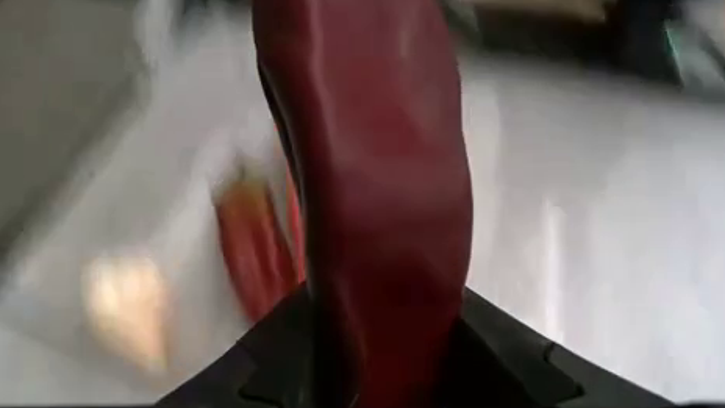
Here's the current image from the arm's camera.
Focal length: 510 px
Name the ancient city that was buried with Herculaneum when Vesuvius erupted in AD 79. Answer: Pompeii
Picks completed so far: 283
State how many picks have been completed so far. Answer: 283 picks have been completed so far.
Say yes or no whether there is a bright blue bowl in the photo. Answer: No, there is no bright blue bowl in the photo.
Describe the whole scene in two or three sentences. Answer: A glossy dark red object fills the middle of the view, rising from between black gripper parts at the bottom. Behind it, a blurry red item with a greenish top and a pale peach-coloured item sit on a whitish surface. The background is out of focus, with some dark shapes along the top.
Estimate the camera's range to the chilli at (371, 377). Measure in cm. Number only. Answer: 7.9
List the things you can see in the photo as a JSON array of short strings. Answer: ["large glossy dark red object", "blurry red chilli-like object with a greenish top", "blurry pale peach-coloured object", "black gripper parts", "pale surface"]
